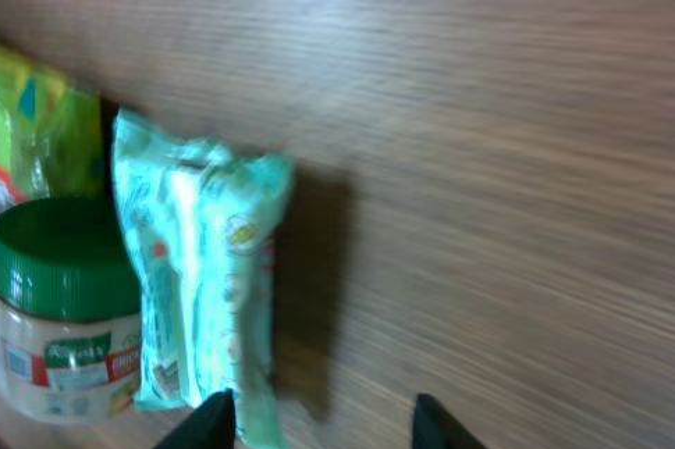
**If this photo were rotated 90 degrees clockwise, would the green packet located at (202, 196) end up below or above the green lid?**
below

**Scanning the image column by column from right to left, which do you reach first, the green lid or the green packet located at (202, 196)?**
the green packet

